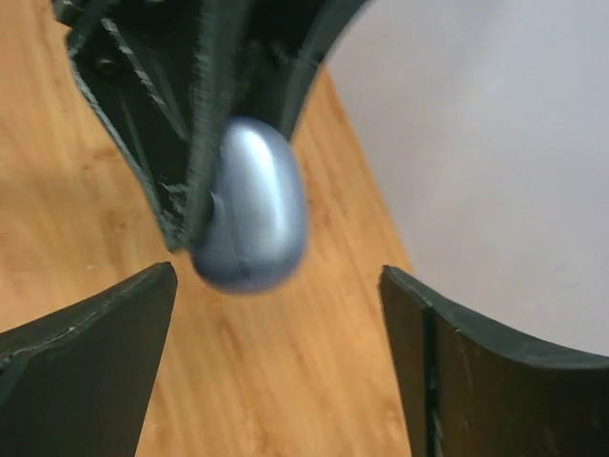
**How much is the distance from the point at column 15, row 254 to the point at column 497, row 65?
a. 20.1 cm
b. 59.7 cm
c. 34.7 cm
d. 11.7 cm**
b. 59.7 cm

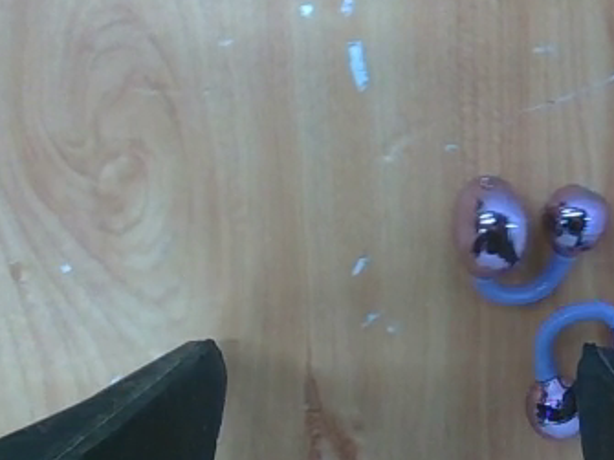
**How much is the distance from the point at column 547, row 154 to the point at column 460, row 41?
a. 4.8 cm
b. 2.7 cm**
b. 2.7 cm

